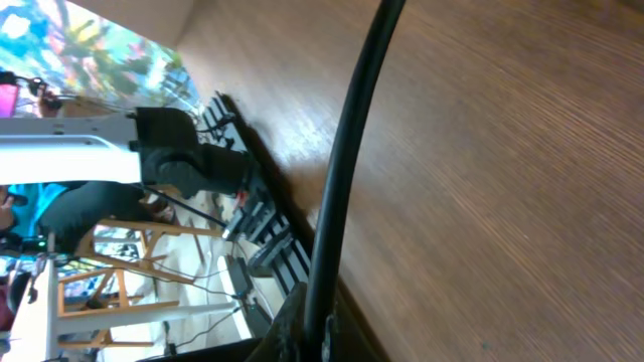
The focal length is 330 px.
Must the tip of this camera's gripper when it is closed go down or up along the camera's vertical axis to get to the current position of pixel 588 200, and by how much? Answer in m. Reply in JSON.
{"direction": "up", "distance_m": 0.021}

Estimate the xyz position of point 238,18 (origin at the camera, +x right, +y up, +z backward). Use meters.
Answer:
(-0.152, 0.308, -0.617)

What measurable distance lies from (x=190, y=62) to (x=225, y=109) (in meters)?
0.278

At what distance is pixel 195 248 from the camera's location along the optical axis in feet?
6.949

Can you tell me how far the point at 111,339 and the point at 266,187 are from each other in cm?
253.2

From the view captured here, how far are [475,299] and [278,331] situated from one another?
24.1 cm

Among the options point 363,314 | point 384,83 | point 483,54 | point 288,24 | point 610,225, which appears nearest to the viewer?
point 610,225

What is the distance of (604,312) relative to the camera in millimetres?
205

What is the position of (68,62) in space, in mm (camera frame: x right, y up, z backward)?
(-1654, 777, -2137)

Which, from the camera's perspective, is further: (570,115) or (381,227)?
(381,227)

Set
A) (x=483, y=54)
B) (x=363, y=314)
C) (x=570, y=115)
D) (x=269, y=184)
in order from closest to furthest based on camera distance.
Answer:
1. (x=570, y=115)
2. (x=483, y=54)
3. (x=363, y=314)
4. (x=269, y=184)

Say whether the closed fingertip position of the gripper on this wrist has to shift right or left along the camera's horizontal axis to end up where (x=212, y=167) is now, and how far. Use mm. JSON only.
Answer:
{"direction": "left", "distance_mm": 130}

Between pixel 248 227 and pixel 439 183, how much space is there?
0.248 m

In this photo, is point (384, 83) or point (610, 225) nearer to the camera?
point (610, 225)

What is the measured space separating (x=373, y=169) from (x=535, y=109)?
0.152 metres

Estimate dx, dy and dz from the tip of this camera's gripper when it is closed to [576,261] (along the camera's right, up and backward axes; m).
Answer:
(0.174, -0.020, -0.124)

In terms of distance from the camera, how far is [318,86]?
16.88 inches

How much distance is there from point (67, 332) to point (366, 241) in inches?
58.55

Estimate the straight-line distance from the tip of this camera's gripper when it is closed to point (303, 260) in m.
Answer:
0.280

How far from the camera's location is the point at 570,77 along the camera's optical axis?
0.789ft

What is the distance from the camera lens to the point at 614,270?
0.206m

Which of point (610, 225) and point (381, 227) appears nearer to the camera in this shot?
point (610, 225)

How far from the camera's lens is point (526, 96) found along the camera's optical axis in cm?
25.8

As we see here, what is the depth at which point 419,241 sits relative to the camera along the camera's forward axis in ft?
0.977

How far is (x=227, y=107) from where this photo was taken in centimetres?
55.6

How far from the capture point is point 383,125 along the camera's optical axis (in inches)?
13.66

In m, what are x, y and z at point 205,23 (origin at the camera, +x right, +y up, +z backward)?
(-0.253, 0.350, -0.724)
